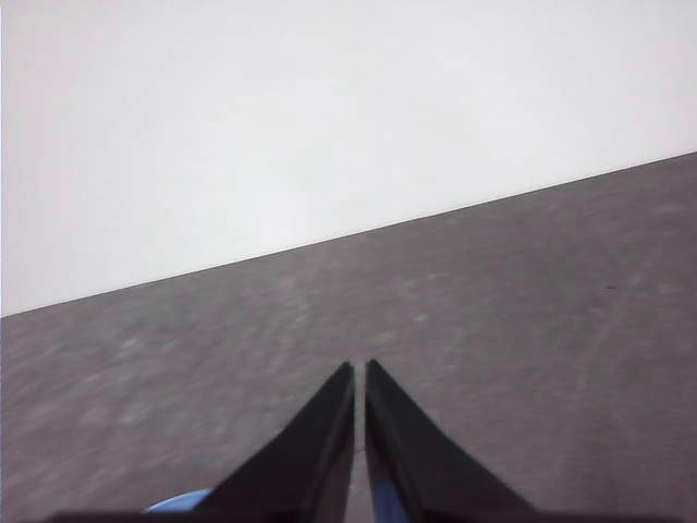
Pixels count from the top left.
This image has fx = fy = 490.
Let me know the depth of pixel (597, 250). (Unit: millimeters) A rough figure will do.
Approx. 543 millimetres.
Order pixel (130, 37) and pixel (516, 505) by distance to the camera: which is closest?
Pixel (516, 505).
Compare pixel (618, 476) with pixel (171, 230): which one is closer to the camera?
Pixel (618, 476).
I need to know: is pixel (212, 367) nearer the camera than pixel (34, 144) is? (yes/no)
Yes.
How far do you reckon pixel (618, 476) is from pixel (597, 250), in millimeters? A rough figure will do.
Approx. 295 millimetres.
